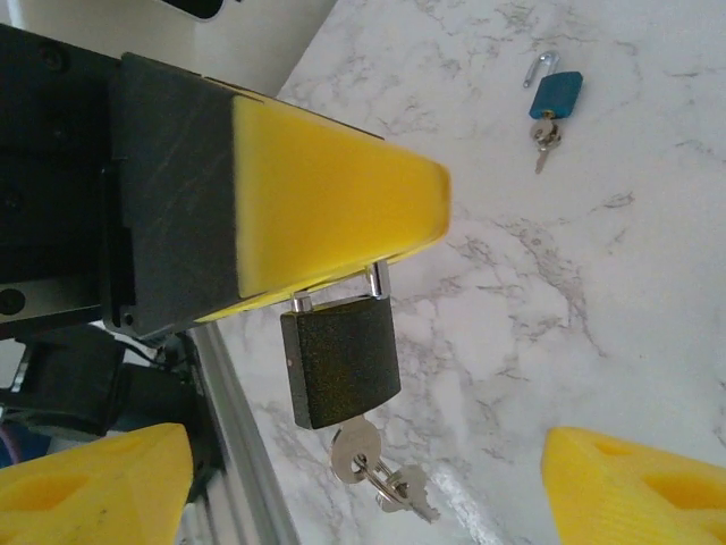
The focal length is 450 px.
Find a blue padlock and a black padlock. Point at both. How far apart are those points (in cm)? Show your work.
Blue padlock: pixel (558, 91), depth ≈ 25.8 cm
Black padlock: pixel (342, 354), depth ≈ 10.7 cm
Difference in the image plane ≈ 17.4 cm
Depth difference = 25.8 - 10.7 = 15.1 cm
Straight-line distance = √(difference in the image plane² + depth difference²) = √(17.4² + 15.1²) = 23.0 cm
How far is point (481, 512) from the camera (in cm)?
21.4
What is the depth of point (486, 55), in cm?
32.7
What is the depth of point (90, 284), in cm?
11.4
